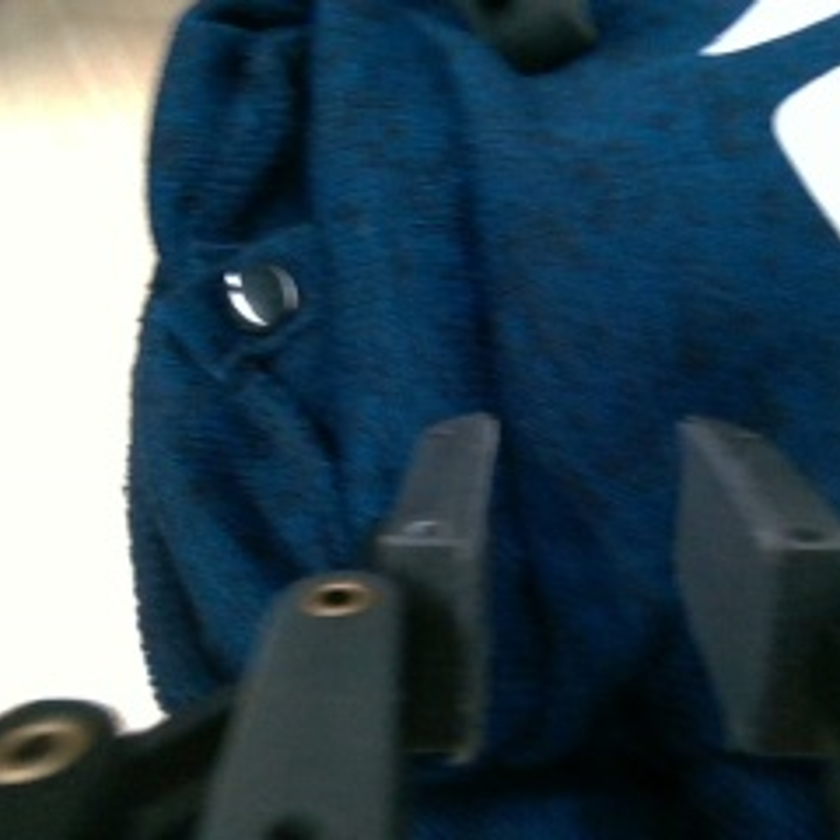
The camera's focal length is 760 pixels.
Report the depth value at the cloth.
(A) 0.29 m (B) 0.15 m
B
Report the depth value at the metal snap.
(A) 0.09 m (B) 0.14 m
B
Does the metal snap measure less than 0.03 m from side to side?
(A) No (B) Yes
B
